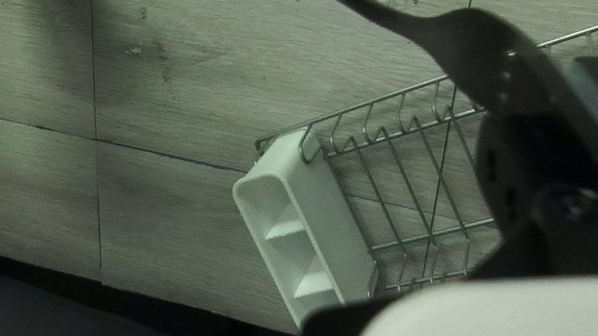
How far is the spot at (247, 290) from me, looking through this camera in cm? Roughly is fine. 72 cm
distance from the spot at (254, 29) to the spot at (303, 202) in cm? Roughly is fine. 15 cm
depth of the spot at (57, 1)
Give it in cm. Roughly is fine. 64 cm
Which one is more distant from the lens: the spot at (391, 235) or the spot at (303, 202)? the spot at (391, 235)
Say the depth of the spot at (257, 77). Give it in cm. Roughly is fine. 62 cm
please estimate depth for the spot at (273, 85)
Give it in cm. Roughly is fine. 62 cm
